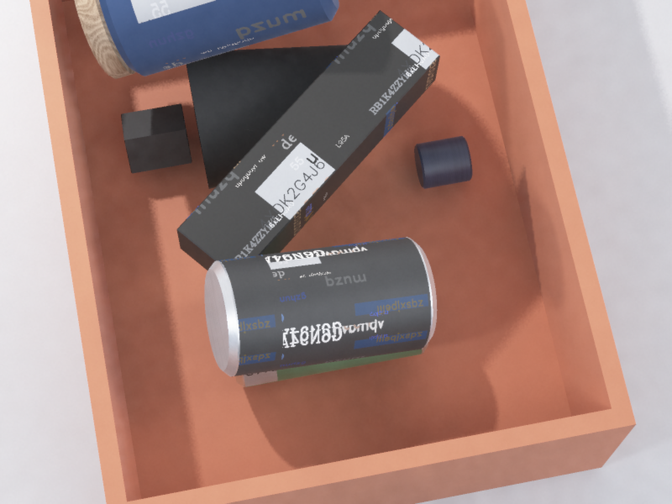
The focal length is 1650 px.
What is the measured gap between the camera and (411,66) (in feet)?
3.314

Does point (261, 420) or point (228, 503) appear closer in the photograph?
point (228, 503)

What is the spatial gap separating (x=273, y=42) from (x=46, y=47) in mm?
189

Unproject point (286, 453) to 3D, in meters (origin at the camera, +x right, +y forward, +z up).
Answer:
(-0.032, 1.046, -0.127)

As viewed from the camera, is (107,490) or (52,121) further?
(52,121)

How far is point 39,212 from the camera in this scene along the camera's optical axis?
110.0 centimetres

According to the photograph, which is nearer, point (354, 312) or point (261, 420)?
point (354, 312)

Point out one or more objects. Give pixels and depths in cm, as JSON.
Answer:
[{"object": "cylinder", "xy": [443, 162], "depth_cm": 108.0}, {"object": "box", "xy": [312, 146], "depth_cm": 99.2}]

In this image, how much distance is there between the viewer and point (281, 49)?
3.484 ft

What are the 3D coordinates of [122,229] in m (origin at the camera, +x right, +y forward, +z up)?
(-0.141, 1.093, 0.015)

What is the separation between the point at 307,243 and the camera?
1092 mm

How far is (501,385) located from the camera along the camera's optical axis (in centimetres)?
106.1

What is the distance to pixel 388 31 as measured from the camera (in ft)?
3.338

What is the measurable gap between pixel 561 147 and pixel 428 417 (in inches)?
7.68

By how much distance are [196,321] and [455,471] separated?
8.32 inches

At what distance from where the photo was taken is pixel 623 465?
1.048 meters

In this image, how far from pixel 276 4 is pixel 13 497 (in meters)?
0.349

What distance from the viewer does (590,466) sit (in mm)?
1036
